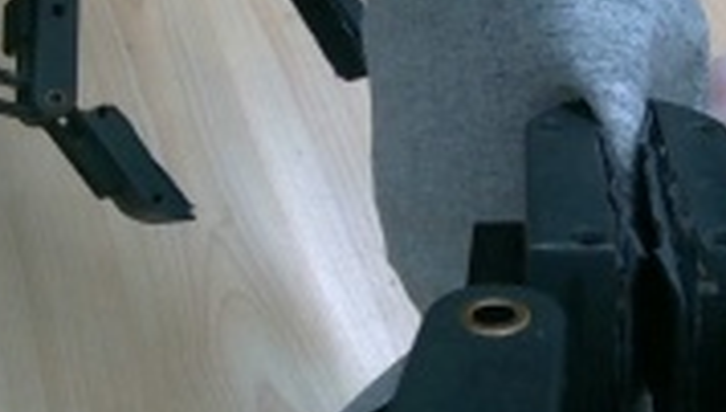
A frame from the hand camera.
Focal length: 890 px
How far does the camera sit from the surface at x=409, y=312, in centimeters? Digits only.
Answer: 39.6
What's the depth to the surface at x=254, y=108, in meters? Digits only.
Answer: 0.448
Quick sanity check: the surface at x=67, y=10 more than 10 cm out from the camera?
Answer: Yes
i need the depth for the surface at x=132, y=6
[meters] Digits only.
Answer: 0.477
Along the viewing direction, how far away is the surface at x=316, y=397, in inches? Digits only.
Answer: 14.8
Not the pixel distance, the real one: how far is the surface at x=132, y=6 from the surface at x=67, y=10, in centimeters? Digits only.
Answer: 23.4
